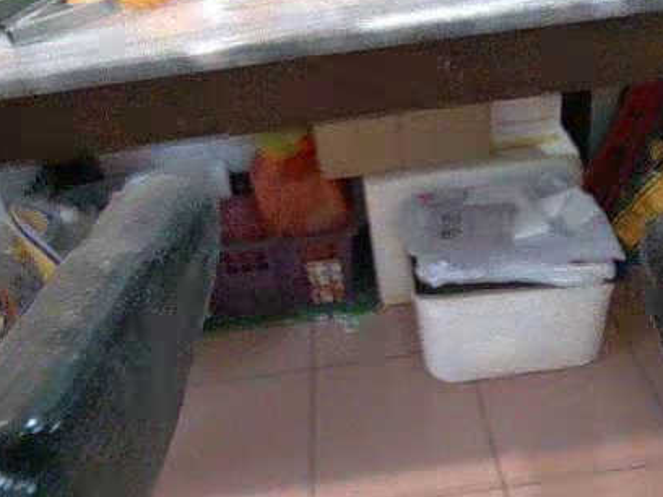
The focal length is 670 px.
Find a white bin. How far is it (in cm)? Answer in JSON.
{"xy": [494, 332], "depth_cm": 103.6}
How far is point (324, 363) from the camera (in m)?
1.173
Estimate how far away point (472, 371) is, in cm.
109.2
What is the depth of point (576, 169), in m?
1.152
